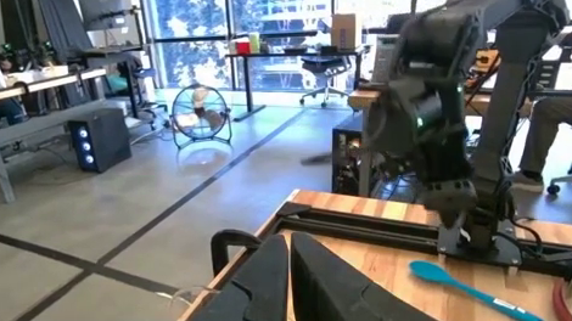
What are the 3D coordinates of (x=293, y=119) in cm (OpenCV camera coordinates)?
(8.2, -47.9, 475.9)

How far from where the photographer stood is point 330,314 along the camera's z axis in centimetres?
6.9

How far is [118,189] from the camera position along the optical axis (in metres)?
3.106

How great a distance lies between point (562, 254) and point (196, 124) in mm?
3764

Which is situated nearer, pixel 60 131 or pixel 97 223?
pixel 97 223

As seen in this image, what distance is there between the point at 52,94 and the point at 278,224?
3.344 m

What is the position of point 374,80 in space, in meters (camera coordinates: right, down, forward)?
(0.477, -0.434, 2.236)

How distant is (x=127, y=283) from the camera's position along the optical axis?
1978 mm

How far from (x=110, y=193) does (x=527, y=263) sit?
2.954 meters

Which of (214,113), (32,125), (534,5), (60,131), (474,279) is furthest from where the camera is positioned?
(214,113)

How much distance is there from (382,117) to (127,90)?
15.699ft

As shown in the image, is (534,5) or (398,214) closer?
(534,5)

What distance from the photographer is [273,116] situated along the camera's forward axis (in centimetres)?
490.6

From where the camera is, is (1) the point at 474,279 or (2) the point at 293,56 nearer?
(1) the point at 474,279

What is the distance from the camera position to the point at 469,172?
0.497 metres

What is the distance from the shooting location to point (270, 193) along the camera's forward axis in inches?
114.45

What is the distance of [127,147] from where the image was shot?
370.7cm

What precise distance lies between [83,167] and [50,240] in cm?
120.6

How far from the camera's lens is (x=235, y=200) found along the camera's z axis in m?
2.846

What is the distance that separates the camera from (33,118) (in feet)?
10.065

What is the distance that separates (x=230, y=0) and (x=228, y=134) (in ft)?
6.247

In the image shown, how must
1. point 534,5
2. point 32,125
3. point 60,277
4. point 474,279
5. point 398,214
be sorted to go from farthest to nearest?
point 32,125
point 60,277
point 398,214
point 474,279
point 534,5

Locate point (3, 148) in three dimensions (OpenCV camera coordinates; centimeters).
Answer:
(-247.9, -10.6, 325.2)
